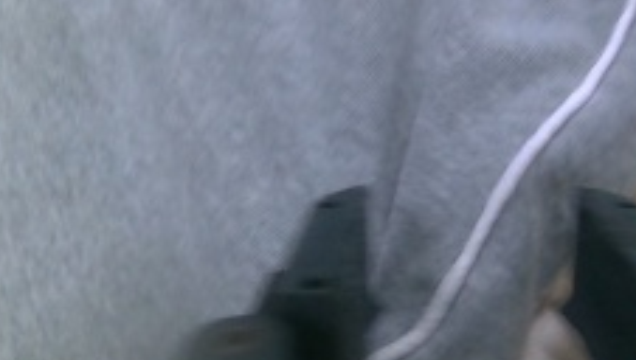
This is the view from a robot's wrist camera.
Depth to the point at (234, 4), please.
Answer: 6.6 inches.
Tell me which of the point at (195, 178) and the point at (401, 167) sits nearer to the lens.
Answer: The point at (401, 167).
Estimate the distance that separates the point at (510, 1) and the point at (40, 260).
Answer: 4.3 inches.
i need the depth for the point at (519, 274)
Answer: 3.5 inches.
